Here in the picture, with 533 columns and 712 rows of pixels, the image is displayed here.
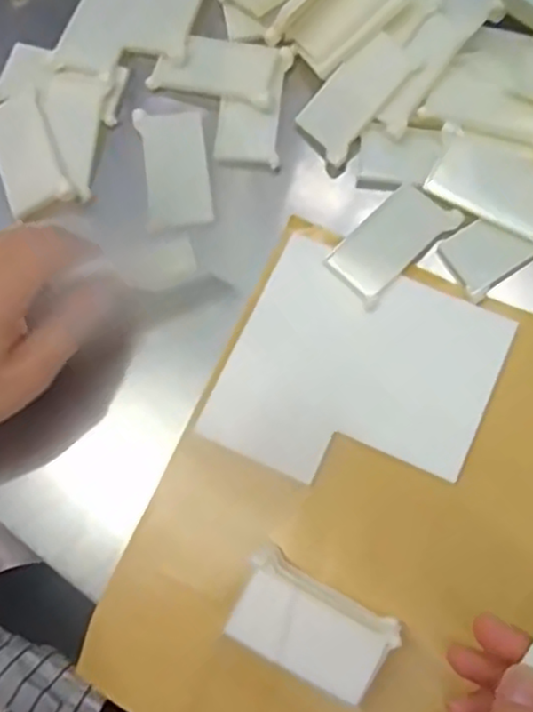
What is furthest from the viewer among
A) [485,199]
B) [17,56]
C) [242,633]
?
[17,56]

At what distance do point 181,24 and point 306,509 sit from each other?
0.296 m

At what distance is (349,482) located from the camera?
0.348m

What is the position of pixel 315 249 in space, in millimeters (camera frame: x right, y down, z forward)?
(28, -58, 385)

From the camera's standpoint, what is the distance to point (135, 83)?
42.7 centimetres

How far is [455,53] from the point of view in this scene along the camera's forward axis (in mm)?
396

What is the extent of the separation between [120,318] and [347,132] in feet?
0.550

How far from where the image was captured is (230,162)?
0.405 meters

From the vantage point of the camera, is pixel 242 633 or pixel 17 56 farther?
pixel 17 56

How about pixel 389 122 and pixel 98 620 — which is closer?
pixel 98 620

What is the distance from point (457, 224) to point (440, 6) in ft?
0.423

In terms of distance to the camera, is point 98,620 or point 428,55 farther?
point 428,55

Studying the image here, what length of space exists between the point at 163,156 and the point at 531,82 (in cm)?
21.3

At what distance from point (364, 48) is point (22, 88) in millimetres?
199

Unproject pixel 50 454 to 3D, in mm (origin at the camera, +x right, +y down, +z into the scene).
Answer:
(-114, 53, 376)

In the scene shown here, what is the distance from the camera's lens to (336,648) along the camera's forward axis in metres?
0.302

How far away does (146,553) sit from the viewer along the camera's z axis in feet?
1.146

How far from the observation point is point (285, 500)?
0.349m

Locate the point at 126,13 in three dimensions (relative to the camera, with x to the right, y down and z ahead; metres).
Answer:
(-0.083, -0.205, 0.434)

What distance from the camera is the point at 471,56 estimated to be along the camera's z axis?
1.317 ft

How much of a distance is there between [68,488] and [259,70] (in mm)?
263

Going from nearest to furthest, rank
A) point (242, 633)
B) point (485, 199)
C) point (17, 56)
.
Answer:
point (242, 633) → point (485, 199) → point (17, 56)

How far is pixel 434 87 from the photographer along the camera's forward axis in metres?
0.393
